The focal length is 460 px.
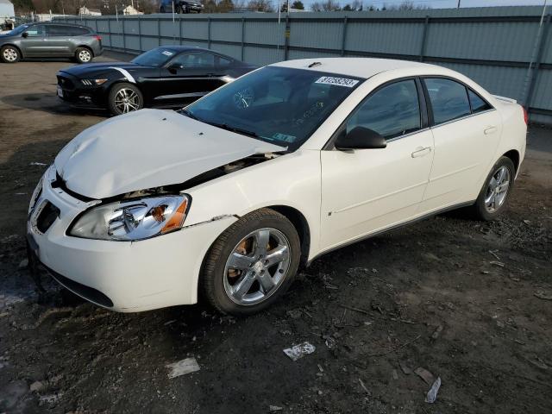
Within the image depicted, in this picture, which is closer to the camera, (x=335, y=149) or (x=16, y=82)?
(x=335, y=149)

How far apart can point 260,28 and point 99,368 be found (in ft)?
56.7

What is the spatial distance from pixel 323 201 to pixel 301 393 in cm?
125

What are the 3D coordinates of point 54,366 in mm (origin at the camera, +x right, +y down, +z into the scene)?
(-1206, 868, 2512)

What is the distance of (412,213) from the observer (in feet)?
12.8

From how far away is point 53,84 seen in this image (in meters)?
14.1

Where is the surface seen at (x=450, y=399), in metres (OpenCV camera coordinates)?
(0.92, 1.01, 2.42)

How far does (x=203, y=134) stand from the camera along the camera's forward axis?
3.28m

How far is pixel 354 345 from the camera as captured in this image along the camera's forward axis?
2.80 metres

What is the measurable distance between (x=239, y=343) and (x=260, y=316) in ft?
1.07

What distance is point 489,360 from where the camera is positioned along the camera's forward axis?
2730 mm

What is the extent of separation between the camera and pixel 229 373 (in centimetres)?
253

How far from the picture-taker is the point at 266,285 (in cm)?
306

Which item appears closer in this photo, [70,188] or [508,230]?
[70,188]

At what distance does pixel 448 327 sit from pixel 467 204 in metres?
1.83

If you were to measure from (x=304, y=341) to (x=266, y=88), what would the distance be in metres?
2.13

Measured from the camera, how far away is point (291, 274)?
10.4ft

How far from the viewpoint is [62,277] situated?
2588 mm

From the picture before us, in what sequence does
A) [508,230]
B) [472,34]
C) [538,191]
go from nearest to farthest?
[508,230]
[538,191]
[472,34]

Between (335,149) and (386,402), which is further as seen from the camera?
(335,149)

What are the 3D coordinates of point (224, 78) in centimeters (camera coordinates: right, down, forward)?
(-111, -278, 992)

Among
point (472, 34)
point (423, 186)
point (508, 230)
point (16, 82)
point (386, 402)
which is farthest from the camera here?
point (16, 82)

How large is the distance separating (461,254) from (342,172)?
1692mm
